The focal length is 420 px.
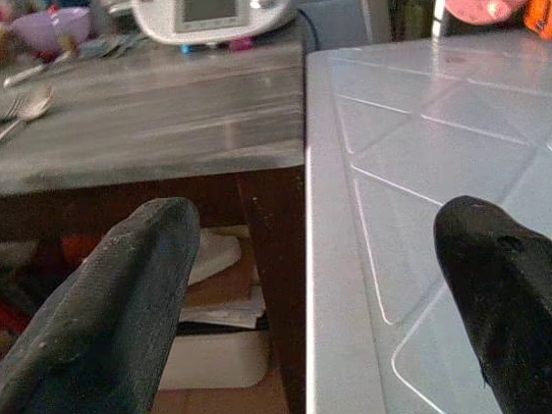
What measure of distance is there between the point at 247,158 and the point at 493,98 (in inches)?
9.47

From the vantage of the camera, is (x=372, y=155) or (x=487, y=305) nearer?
(x=487, y=305)

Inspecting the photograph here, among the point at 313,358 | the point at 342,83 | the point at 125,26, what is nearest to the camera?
the point at 313,358

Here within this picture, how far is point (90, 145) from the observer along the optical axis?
414 mm

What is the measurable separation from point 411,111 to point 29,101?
0.460 metres

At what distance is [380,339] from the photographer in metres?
0.172

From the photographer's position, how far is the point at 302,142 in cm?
35.7

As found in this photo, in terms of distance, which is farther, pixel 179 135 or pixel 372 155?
pixel 179 135

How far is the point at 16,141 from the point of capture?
1.473ft

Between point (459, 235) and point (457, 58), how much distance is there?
0.500 m

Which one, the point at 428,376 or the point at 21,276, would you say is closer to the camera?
the point at 428,376

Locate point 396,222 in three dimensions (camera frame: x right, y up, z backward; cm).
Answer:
(7.0, -0.9, -23.8)

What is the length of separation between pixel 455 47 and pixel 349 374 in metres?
0.526

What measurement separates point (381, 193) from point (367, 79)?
0.266 metres

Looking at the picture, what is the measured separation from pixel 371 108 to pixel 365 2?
57.8 centimetres

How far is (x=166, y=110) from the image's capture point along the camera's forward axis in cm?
46.8

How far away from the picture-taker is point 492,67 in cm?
45.8

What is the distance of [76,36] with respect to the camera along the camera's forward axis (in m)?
0.819

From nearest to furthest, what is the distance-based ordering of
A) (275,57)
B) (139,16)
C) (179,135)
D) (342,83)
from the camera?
(179,135)
(342,83)
(275,57)
(139,16)

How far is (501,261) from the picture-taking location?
7.0 cm

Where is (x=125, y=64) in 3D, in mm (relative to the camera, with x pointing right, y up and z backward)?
(-248, 235, -685)

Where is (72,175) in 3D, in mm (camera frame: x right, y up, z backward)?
(-178, 27, -369)

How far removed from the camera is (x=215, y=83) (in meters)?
0.532
